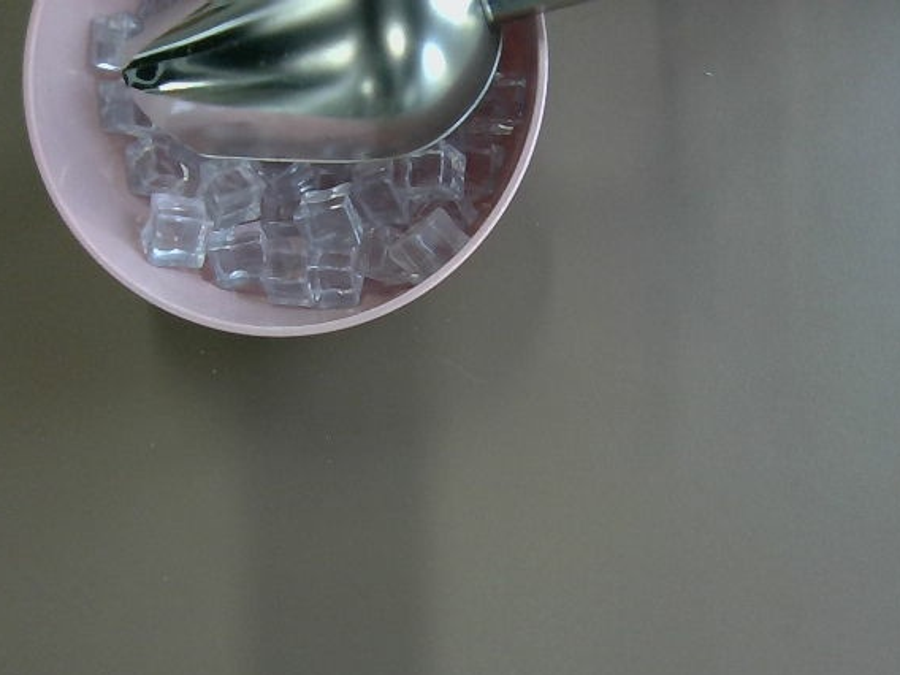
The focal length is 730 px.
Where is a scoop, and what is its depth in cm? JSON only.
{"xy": [274, 80], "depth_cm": 27.2}
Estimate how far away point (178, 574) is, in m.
0.377
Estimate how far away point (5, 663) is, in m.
0.380
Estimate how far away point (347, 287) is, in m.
0.324
